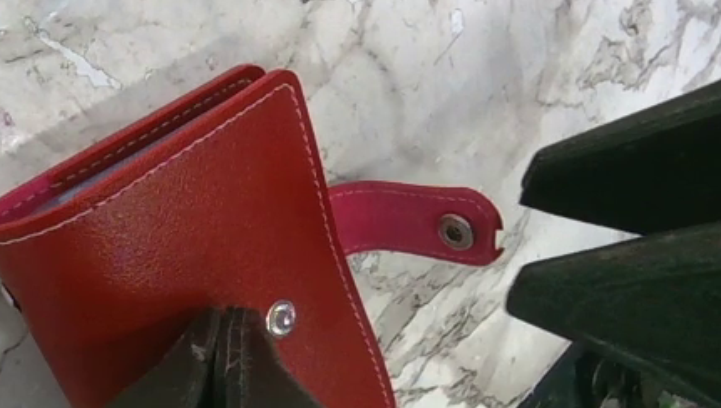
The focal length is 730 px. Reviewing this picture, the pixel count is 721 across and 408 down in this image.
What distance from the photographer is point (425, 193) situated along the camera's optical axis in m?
0.178

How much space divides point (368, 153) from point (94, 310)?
10.2cm

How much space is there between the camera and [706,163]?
169 millimetres

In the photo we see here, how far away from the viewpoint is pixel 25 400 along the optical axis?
5.47 inches

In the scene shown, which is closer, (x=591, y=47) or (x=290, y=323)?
(x=290, y=323)

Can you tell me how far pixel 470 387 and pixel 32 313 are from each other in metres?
0.187

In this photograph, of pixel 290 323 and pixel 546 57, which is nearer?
pixel 290 323

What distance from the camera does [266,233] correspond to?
15.5 cm

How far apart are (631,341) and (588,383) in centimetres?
21.1

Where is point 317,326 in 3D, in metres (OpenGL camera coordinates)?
(-0.011, -0.029, -0.172)

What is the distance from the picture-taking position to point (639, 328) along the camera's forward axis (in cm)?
14.7

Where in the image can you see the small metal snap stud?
(280, 316)

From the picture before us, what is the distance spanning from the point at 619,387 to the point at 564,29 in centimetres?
18.5

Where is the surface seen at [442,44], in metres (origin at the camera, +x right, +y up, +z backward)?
(0.024, 0.048, -0.228)

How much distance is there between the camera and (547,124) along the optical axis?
287 mm

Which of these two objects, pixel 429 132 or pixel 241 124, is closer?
pixel 241 124

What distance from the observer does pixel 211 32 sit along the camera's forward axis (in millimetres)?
162

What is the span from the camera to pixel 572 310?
14.8 cm
